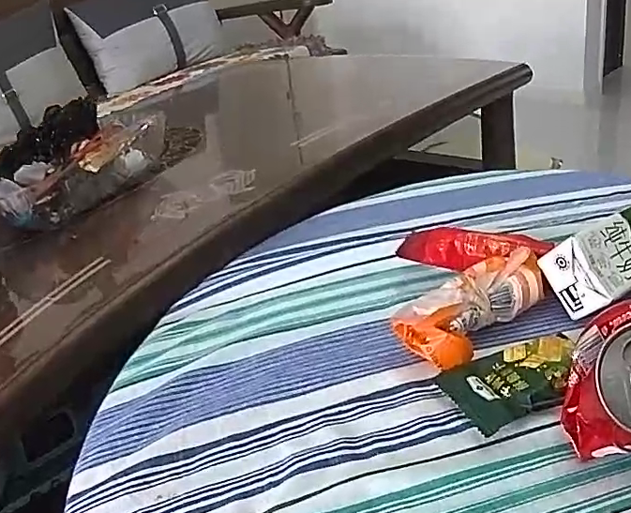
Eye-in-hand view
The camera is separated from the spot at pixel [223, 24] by 2.332 m.
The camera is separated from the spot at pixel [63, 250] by 0.524 m.
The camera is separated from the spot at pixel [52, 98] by 1.699 m.
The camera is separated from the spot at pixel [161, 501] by 0.271 m.
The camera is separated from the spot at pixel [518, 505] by 0.225 m.
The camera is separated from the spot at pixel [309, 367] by 0.343 m.
